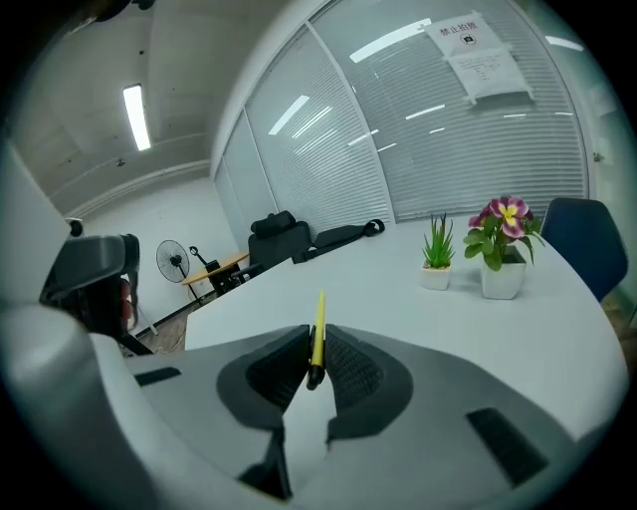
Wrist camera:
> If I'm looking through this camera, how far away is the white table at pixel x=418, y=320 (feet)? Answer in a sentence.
Its depth is about 0.6 feet.
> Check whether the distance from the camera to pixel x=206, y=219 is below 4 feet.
No.
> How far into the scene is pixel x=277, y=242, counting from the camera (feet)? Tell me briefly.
Maybe 4.1 feet.
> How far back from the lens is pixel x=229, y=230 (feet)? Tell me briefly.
Approximately 10.1 feet.
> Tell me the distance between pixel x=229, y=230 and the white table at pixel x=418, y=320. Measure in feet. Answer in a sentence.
It's about 12.0 feet.
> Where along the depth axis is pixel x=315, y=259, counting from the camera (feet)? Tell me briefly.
2.1 feet or so.
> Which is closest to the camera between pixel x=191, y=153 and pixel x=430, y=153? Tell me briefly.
Going with pixel x=430, y=153.
